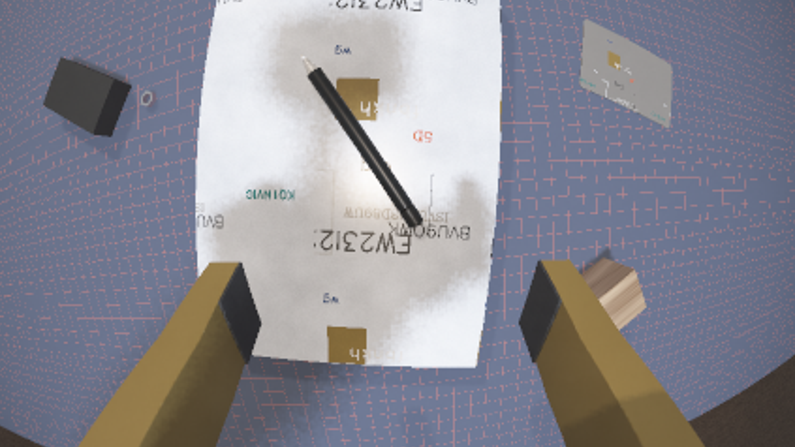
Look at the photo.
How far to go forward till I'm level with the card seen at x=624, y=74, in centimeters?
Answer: 15 cm
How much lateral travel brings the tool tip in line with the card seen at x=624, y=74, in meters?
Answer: right 0.16 m
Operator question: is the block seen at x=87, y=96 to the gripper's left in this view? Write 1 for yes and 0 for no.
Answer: 1
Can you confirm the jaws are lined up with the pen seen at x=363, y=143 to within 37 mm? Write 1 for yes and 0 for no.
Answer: 1
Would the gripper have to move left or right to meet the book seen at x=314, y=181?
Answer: left
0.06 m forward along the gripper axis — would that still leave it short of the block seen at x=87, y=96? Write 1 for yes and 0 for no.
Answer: 1
